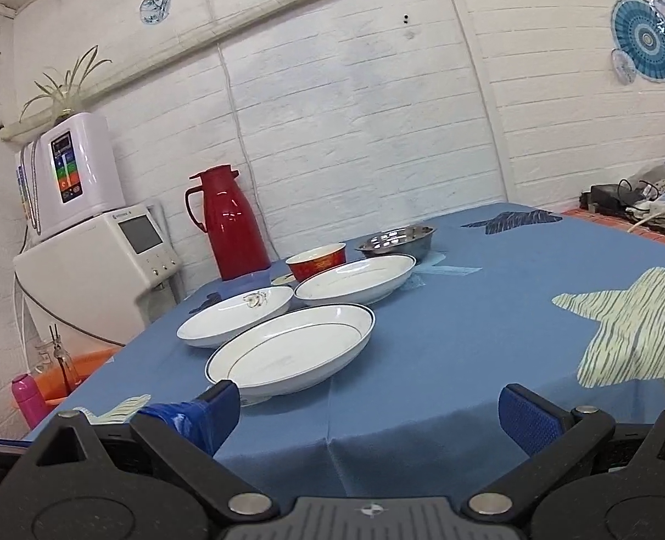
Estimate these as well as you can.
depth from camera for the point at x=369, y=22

Roughly 100.3 cm.

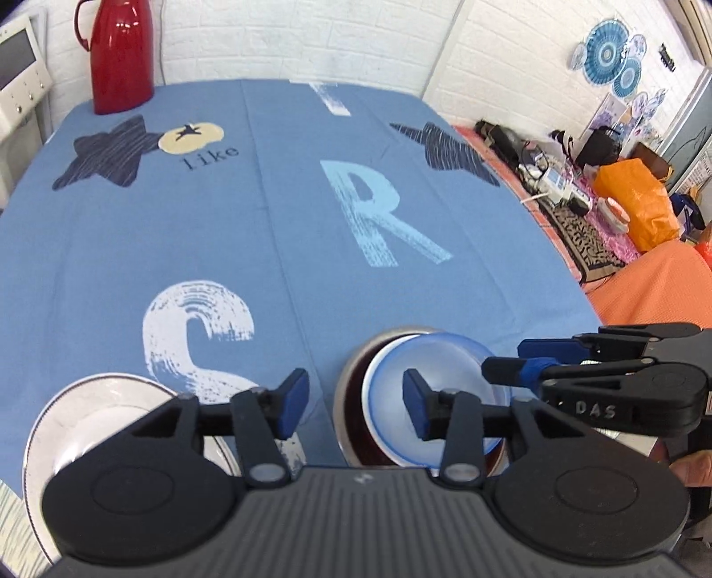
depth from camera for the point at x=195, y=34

Roughly 46.3 cm.

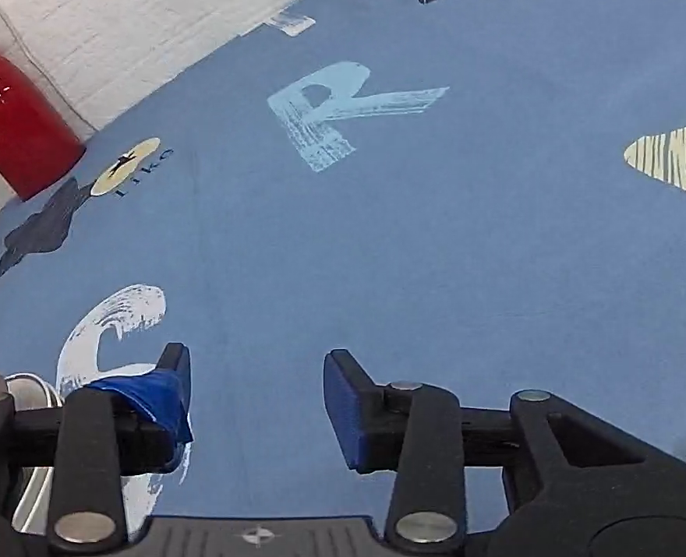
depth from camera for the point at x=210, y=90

Roughly 71.3 cm.

